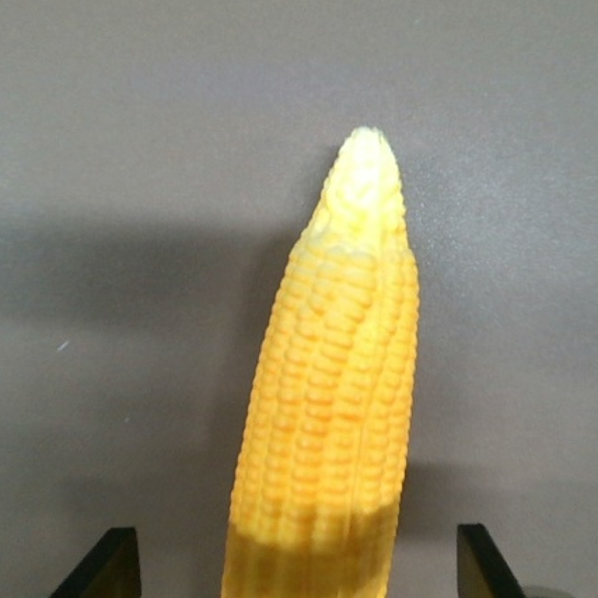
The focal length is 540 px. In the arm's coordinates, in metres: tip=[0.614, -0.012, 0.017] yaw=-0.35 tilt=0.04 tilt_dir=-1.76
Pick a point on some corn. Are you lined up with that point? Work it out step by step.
Corn: pixel (321, 469)
Spot straight below the gripper: (299, 532)
Error right in the picture ≈ 0.007 m
Error up in the picture ≈ 0.030 m
Picture right, in the arm's axes = (cos(yaw), sin(yaw)) = (cos(-0.35), sin(-0.35)) = (0.939, -0.343)
Picture up, in the arm's axes = (-sin(yaw), cos(yaw)) = (0.343, 0.939)
Move = error right * picture right + error up * picture up = 0.007 * (0.939, -0.343) + 0.030 * (0.343, 0.939) = (0.017, 0.026) m
Target = tip + move = (0.614, -0.012) + (0.017, 0.026) = (0.631, 0.014) m
Distance to move = sqrt(0.017^2 + 0.026^2) = 0.031 m
Lined up (within 0.02 m)? 0.031 >= 0.02, so no
